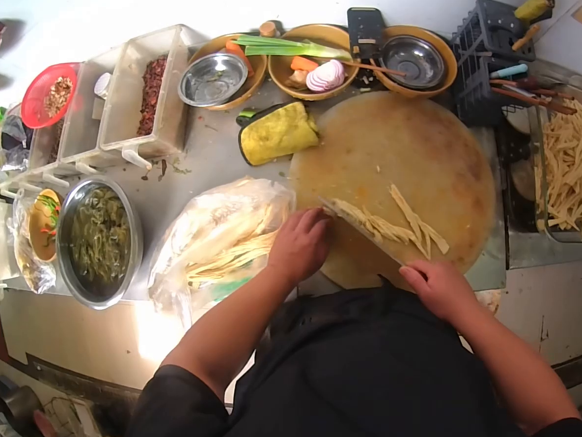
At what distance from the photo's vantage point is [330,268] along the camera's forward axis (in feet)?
1.852

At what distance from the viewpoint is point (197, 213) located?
532 millimetres

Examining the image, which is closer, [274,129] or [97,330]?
[274,129]

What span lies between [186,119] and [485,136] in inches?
27.23

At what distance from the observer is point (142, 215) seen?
0.658 meters

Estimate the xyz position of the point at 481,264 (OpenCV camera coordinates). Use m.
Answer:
(0.394, 0.094, 0.537)

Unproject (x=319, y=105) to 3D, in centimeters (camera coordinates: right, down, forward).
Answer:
(5.4, -24.2, 61.5)

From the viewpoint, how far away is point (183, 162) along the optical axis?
649 millimetres

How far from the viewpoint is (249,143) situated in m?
0.597

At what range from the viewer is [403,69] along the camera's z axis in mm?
597

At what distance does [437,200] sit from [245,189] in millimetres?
369

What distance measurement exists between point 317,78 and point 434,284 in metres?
0.442

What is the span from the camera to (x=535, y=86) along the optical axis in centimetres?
33.4

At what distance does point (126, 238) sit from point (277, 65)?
0.498 m

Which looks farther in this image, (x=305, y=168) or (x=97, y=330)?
(x=97, y=330)

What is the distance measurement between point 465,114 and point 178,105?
0.624 m

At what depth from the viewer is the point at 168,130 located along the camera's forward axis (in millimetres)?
567

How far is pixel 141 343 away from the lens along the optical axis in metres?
1.401

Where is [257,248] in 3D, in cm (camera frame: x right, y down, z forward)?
(-6.6, 5.7, 58.7)

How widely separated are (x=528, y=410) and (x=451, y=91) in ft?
2.091
